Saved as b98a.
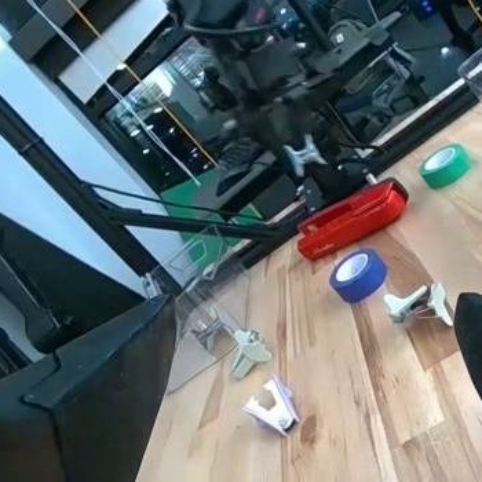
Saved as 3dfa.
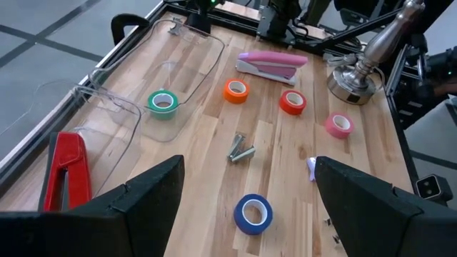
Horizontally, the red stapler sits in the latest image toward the left.
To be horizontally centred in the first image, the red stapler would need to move left.
